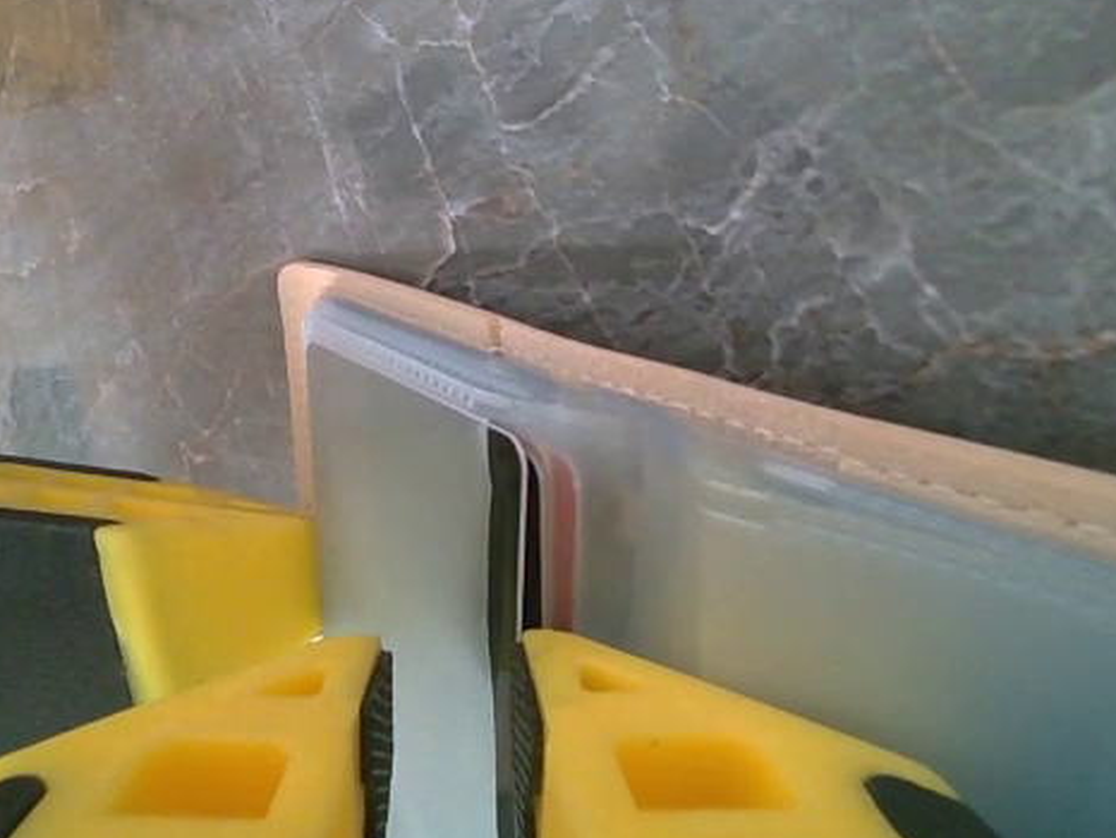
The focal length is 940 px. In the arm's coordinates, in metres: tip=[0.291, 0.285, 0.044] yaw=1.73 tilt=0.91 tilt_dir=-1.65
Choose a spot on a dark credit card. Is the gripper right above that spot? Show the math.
Dark credit card: at (504, 549)
Going straight down, the gripper lands at: (597, 601)
Offset right in the image ≈ -0.013 m
Offset up in the image ≈ 0.002 m
Image right, in the arm's axes = (cos(yaw), sin(yaw)) = (cos(1.73), sin(1.73)) = (-0.159, 0.987)
Image up, in the arm's axes = (-sin(yaw), cos(yaw)) = (-0.987, -0.159)
Move = offset right × image right + offset up × image up = -0.013 × (-0.159, 0.987) + 0.002 × (-0.987, -0.159) = (0.000, -0.013) m
New position = tip + move = (0.291, 0.285) + (0.000, -0.013) = (0.291, 0.272) m
Length of the move = √(0.000² + (-0.013)²) = 0.013 m
Lined up (within 0.02 m)? 0.013 < 0.02, so yes
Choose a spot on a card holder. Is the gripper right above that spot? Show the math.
Card holder: at (822, 439)
Going straight down, the gripper lands at: (597, 601)
Offset right in the image ≈ 0.023 m
Offset up in the image ≈ 0.027 m
Image right, in the arm's axes = (cos(yaw), sin(yaw)) = (cos(1.73), sin(1.73)) = (-0.159, 0.987)
Image up, in the arm's axes = (-sin(yaw), cos(yaw)) = (-0.987, -0.159)
Move = offset right × image right + offset up × image up = 0.023 × (-0.159, 0.987) + 0.027 × (-0.987, -0.159) = (-0.030, 0.018) m
New position = tip + move = (0.291, 0.285) + (-0.030, 0.018) = (0.261, 0.303) m
Length of the move = √((-0.030)² + 0.018²) = 0.035 m
Lined up (within 0.02 m)? 0.035 ≥ 0.02, so no
